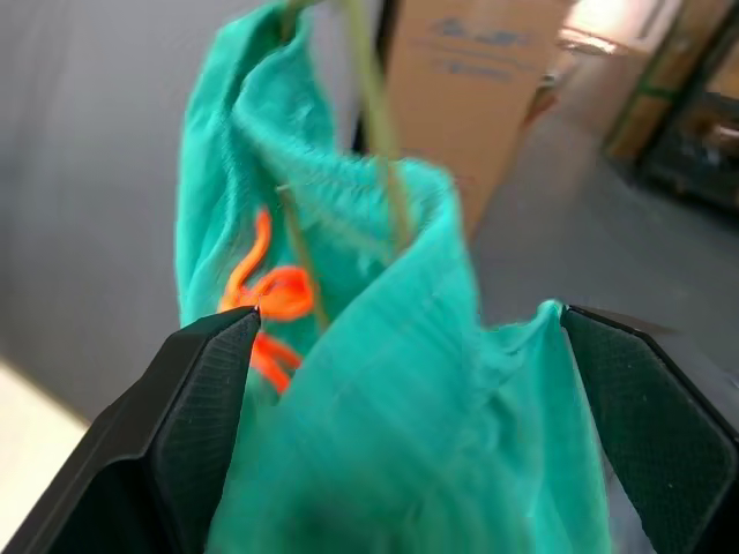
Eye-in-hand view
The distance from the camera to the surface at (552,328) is 0.101 meters.
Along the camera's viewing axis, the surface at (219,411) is 0.079 meters out.
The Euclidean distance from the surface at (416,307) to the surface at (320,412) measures 0.027 meters.
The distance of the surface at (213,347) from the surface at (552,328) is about 0.072 meters.
